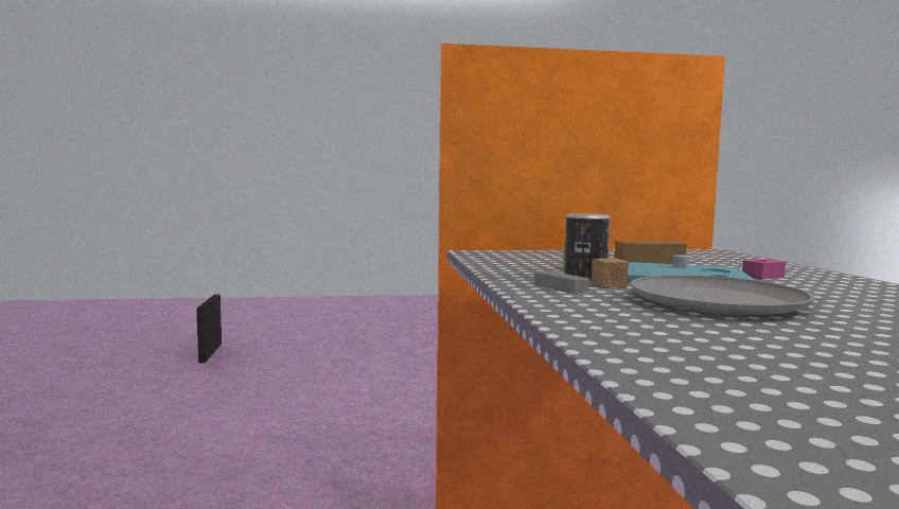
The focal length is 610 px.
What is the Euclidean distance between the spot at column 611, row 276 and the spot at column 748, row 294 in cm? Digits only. 20
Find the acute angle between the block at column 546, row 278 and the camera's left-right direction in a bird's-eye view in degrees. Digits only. 56
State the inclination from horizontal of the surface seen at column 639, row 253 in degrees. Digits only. 90
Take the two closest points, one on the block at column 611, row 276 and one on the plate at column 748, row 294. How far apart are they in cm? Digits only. 3
